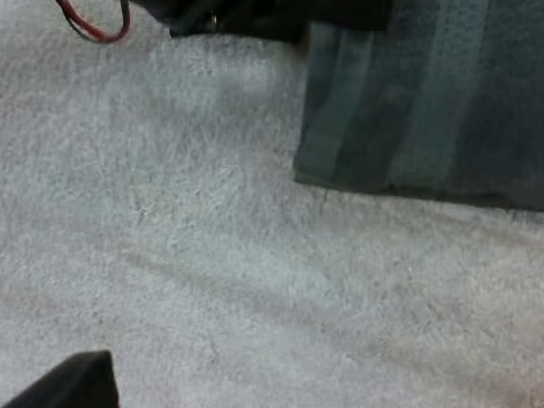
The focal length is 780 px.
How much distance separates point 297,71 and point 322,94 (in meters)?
0.038

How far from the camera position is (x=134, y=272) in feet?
1.436

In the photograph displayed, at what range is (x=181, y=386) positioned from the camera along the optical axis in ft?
1.349

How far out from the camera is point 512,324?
1.182 ft

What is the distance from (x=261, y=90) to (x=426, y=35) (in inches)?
3.81

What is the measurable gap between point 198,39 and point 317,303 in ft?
0.562

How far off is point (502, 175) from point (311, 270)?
0.107 meters

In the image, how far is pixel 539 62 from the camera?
37.7 cm

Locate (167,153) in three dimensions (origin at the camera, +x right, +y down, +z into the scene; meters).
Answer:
(-0.059, -0.028, 0.449)

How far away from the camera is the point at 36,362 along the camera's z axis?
445 millimetres

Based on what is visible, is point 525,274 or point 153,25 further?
point 153,25

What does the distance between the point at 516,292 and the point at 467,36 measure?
0.424ft

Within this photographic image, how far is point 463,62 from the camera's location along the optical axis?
0.385 meters

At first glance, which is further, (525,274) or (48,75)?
(48,75)

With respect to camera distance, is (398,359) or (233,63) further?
(233,63)

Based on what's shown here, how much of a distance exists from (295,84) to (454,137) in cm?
10.0

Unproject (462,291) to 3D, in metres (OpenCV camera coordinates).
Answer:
(0.092, 0.042, 0.372)

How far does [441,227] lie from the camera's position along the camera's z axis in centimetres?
38.4

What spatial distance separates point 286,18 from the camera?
32.3 cm

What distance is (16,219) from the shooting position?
0.473 m

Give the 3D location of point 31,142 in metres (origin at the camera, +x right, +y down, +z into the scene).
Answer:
(-0.143, -0.037, 0.483)
